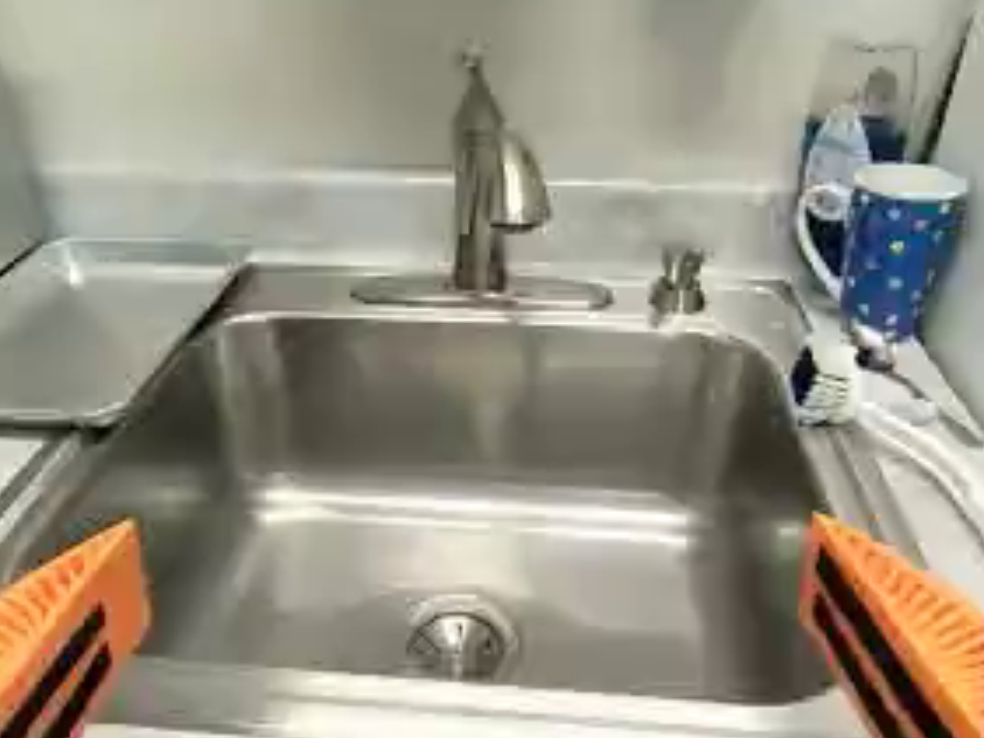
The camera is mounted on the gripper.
Operator: If this photo were printed on thin paper and viewed through the back against a light, would the faucet appear to the left or right of the blue dotted mug?
(a) right
(b) left
Robot: (a)
Operator: Of two statements, 'the blue dotted mug is left of the centre' and 'the blue dotted mug is right of the centre', which is false, the first or the second?
(a) the first
(b) the second
Robot: (a)
